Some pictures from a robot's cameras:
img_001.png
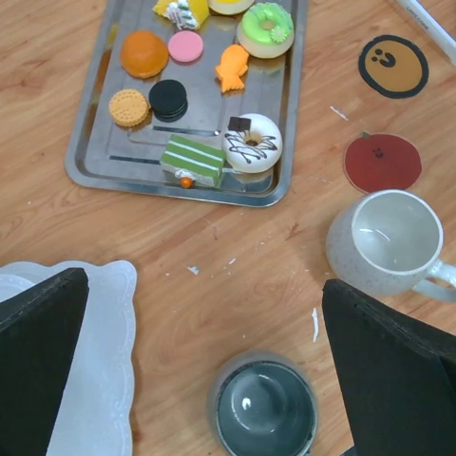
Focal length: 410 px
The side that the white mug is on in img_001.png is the right.
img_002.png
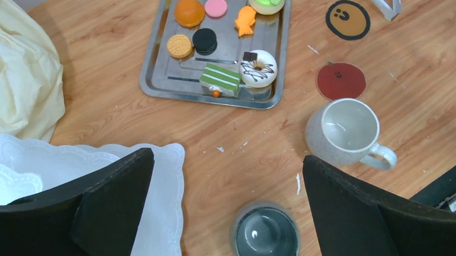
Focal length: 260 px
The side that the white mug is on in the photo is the right.
